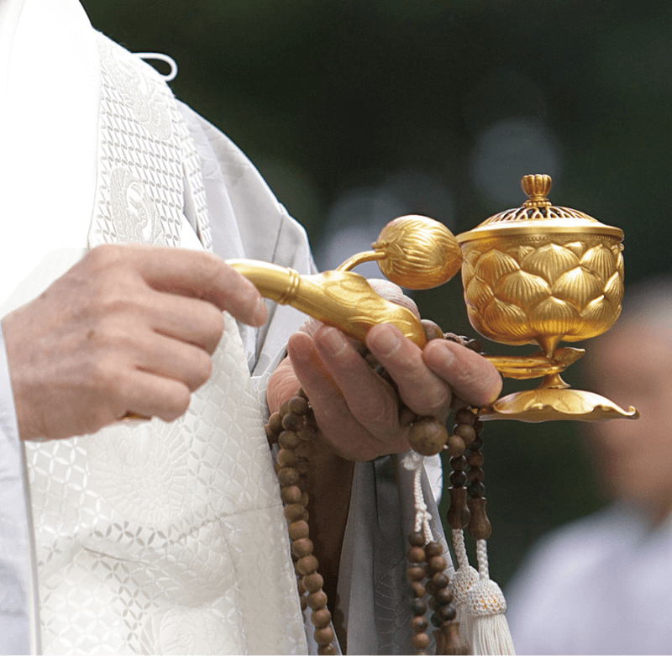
max-extent winner the perforated dome lid vs the wooden bead at (x=458, y=508):
the perforated dome lid
the wooden bead at (x=458, y=508) physical width:
0.011 metres
estimated width of the white loop on shoulder:
0.013 metres
the braided white cord at (x=418, y=495) span:
0.050 metres
the braided white cord at (x=418, y=495) breadth:
0.006 metres
